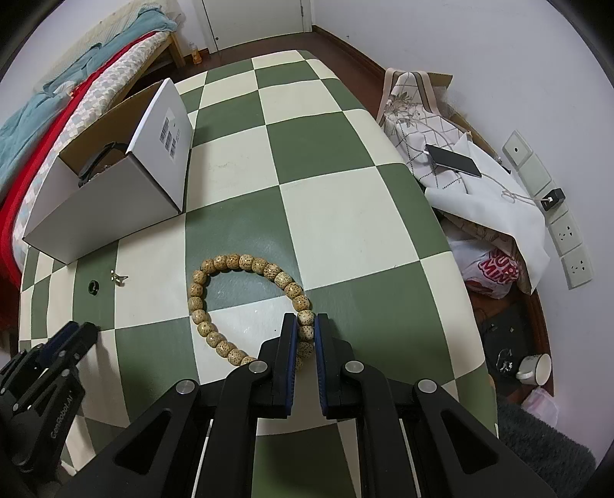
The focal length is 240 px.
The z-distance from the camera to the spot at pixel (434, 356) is 11.6 cm.
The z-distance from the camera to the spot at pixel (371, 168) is 16.5 cm.
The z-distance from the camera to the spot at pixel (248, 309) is 13.4 cm.
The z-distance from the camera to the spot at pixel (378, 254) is 14.1 cm.
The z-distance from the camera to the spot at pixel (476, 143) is 50.7 cm.
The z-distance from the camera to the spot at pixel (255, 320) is 13.2 cm.
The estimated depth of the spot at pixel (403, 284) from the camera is 13.3 cm.
